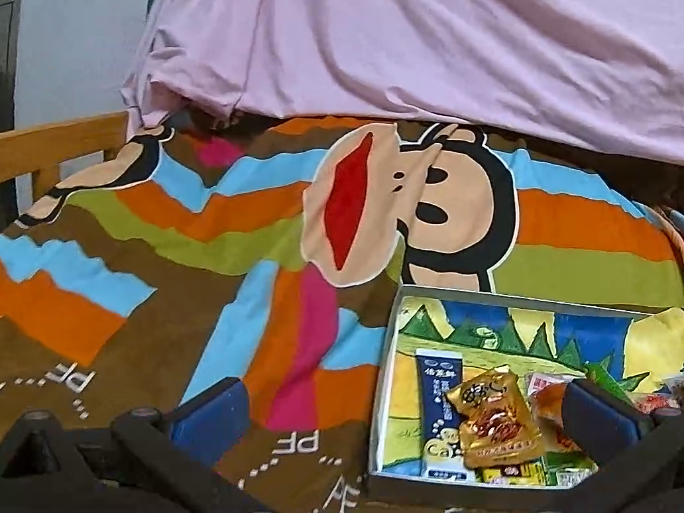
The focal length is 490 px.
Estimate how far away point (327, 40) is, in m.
0.761
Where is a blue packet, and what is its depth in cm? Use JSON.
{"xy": [439, 388], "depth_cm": 40.9}
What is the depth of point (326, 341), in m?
0.401
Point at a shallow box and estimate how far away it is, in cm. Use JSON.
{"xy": [385, 368], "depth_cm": 40.0}
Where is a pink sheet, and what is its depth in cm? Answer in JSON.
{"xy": [503, 1], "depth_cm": 69.5}
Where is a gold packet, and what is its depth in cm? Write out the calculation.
Location: (493, 420)
Edge pixels: (458, 428), (531, 410)
Apparent size = sqrt((531 - 458)^2 + (428 - 410)^2) = 75 px
True size ≈ 5.8 cm
Distance from the camera = focal length * true size / apparent size = 490 * 5.8 / 75 = 37.9 cm
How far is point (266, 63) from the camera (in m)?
0.776
